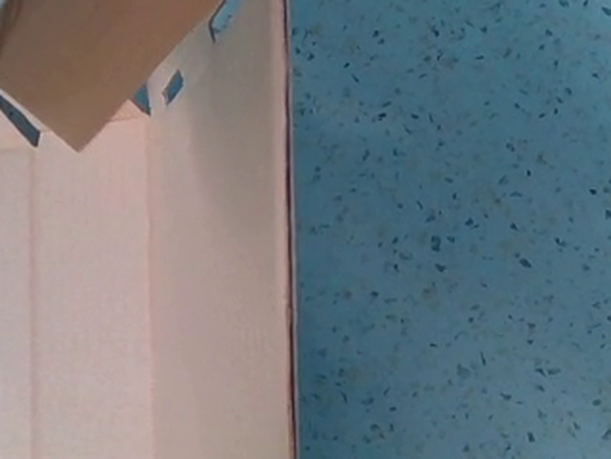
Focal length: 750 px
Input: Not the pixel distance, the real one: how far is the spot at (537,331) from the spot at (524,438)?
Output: It comes to 0.033m.
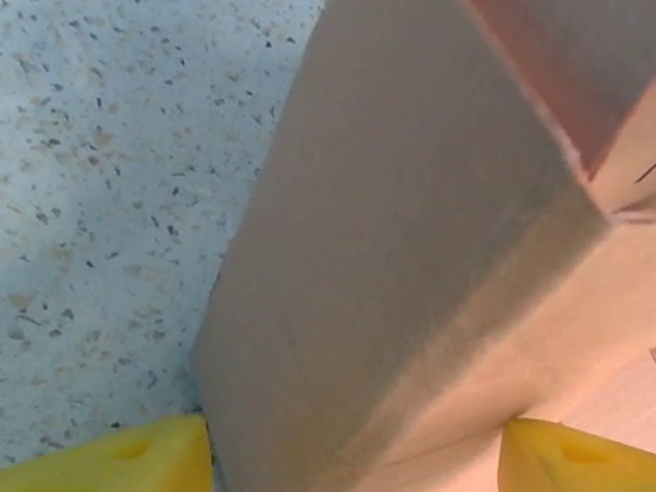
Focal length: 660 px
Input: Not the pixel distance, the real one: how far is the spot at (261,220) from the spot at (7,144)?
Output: It comes to 0.081m.
